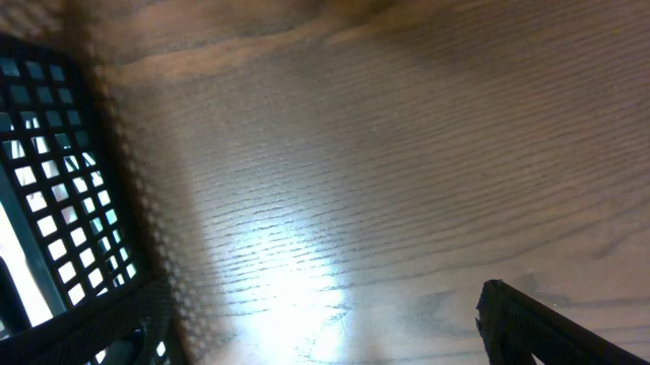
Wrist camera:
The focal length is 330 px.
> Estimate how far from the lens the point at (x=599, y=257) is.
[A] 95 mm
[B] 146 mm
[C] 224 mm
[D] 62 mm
C
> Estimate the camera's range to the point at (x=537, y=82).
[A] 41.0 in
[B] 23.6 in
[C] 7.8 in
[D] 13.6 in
C
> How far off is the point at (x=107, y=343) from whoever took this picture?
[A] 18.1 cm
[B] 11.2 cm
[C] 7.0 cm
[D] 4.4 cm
C
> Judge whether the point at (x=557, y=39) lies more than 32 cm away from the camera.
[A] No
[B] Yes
A
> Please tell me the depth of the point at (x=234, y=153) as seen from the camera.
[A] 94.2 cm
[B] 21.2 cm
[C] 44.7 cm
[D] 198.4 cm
B
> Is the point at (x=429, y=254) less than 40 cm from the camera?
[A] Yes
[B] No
A
